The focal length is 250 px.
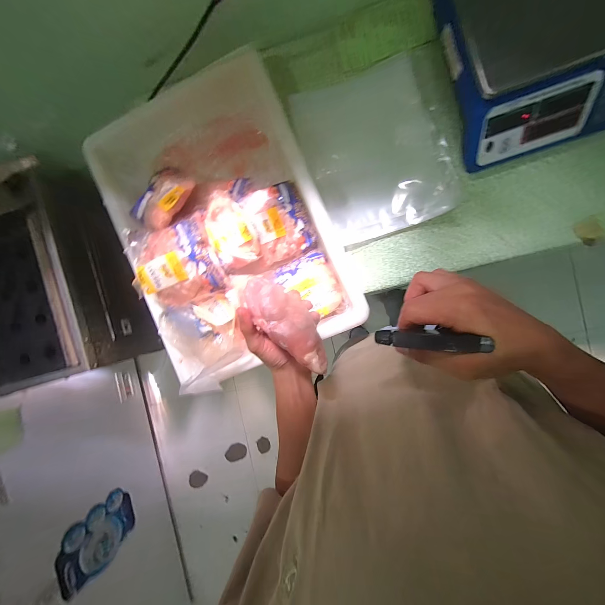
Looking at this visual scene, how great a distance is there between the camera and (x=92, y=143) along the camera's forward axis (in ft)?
1.77

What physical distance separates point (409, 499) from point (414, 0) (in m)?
0.84

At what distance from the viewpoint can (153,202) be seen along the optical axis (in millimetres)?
520

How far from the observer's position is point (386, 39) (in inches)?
21.03

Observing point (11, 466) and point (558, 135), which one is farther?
point (11, 466)

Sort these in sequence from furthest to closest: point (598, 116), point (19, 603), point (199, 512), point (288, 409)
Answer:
point (199, 512) → point (19, 603) → point (598, 116) → point (288, 409)

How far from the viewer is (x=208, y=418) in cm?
144.4

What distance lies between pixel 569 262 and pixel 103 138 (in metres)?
1.78

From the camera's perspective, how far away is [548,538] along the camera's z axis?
14.9 centimetres

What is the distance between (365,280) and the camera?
55.2 centimetres

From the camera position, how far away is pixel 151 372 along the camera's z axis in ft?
4.87

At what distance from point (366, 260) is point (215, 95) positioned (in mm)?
478

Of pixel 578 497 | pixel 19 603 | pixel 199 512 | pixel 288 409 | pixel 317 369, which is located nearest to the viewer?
pixel 578 497

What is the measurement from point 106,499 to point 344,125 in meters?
1.71

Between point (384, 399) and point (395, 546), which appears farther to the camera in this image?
point (384, 399)

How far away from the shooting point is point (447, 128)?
0.52 metres

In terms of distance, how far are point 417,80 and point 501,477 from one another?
0.68 metres

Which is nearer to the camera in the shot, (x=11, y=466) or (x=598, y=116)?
(x=598, y=116)

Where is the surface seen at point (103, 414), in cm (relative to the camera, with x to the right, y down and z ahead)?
(-96.7, 54.4, 124.1)

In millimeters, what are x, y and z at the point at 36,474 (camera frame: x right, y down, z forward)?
(-984, 636, 942)

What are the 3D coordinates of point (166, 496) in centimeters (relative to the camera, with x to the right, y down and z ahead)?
(-76.9, 109.8, 144.5)

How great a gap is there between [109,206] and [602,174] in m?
1.00

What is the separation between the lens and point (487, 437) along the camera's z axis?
0.733 feet
